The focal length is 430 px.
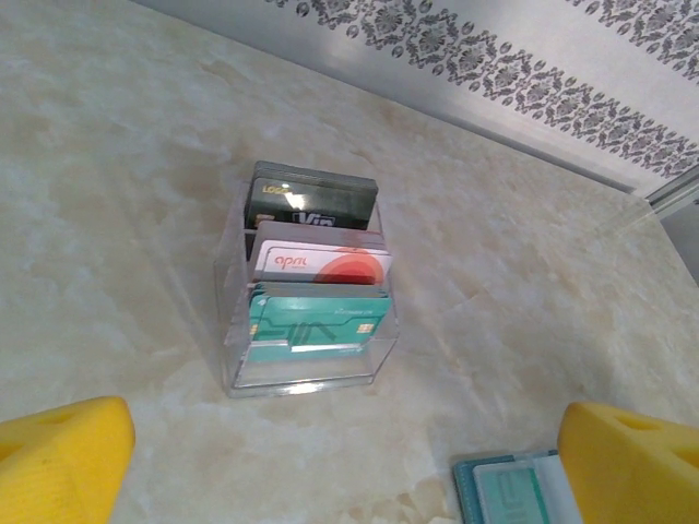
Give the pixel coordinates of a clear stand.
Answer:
(235, 328)

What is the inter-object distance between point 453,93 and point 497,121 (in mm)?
90

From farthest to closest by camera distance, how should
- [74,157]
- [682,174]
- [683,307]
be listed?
[682,174] > [683,307] > [74,157]

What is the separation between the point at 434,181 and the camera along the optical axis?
1.550 ft

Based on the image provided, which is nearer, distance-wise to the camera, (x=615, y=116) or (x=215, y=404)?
(x=215, y=404)

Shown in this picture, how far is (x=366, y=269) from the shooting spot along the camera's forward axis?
10.93 inches

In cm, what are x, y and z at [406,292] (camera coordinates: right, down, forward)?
(5.5, 2.3, 36.9)

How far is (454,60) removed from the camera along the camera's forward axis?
51.7cm

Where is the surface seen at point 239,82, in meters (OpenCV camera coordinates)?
(-0.098, -0.175, 0.408)

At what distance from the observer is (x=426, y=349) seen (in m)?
0.346

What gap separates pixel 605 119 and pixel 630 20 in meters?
0.154

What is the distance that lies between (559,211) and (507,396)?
0.323m

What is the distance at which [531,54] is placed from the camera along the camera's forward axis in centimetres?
52.0

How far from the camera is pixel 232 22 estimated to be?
0.445 meters

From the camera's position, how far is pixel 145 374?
0.242 m

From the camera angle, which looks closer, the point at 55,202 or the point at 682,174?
the point at 55,202

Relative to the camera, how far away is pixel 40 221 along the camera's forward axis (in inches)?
10.17

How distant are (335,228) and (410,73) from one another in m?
0.340
